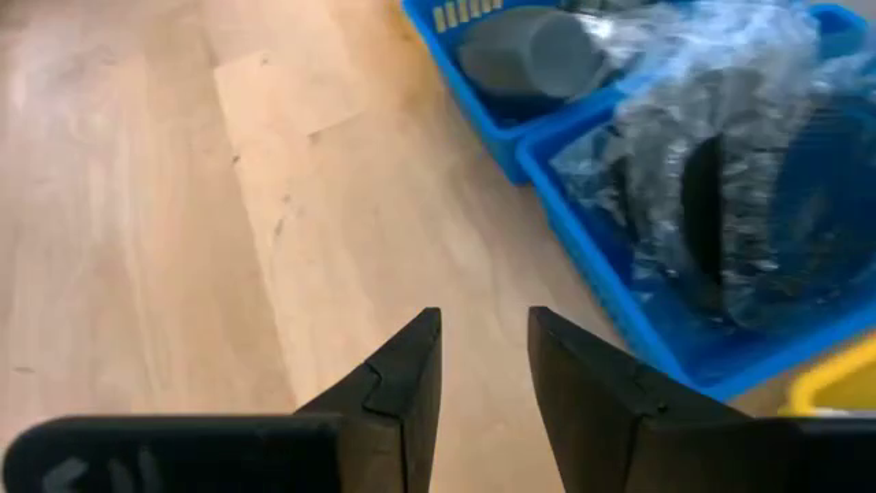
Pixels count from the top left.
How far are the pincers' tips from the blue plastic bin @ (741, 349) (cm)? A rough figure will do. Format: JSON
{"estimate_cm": 10}

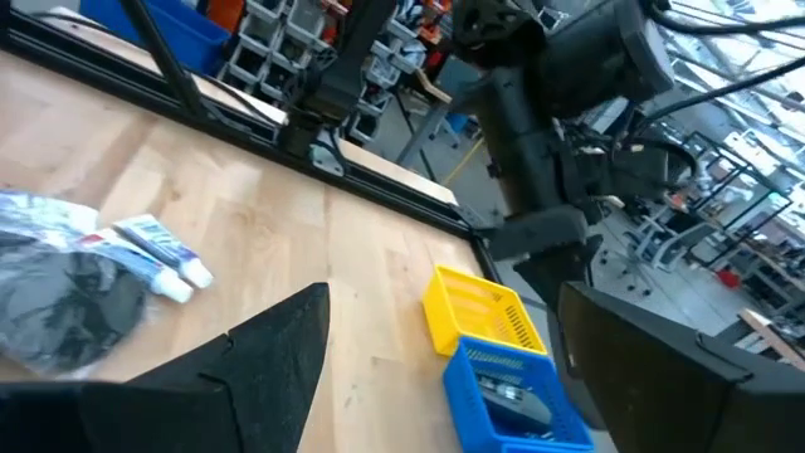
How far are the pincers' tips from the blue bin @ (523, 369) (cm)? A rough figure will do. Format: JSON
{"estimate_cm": 45}

